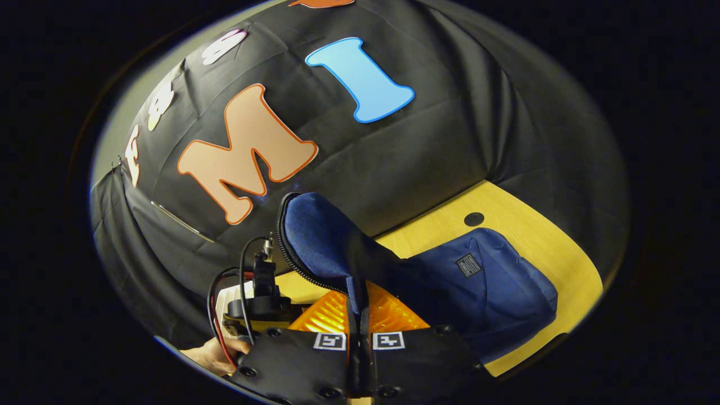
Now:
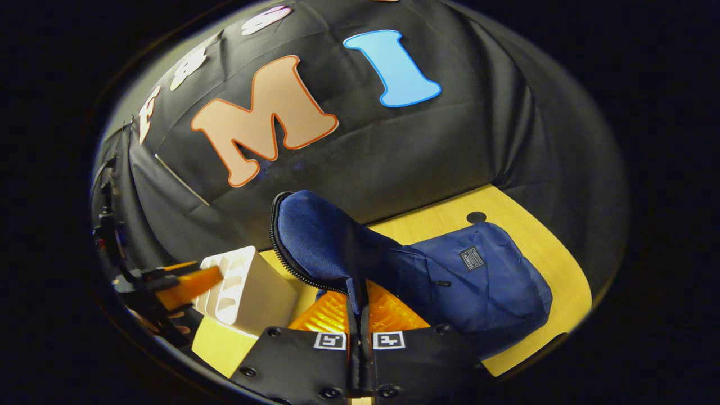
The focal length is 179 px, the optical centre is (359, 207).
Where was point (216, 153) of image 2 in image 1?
[208, 195]
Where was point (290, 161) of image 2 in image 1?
[280, 193]
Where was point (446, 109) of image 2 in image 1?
[424, 114]
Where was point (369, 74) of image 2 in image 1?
[338, 91]
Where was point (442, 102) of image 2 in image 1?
[418, 106]
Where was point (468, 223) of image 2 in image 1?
[465, 226]
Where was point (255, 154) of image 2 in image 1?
[245, 192]
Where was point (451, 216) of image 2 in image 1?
[448, 221]
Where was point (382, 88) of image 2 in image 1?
[354, 104]
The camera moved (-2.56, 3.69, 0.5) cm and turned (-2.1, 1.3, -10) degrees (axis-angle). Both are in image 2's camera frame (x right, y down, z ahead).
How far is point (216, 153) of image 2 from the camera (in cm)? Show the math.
Match in image 1: (208, 195)
Lens distortion: too large to triangulate
Depth ≈ 35.2 cm
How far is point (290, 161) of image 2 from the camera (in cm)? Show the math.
Match in image 1: (280, 193)
Lens distortion: too large to triangulate
Depth ≈ 39.5 cm
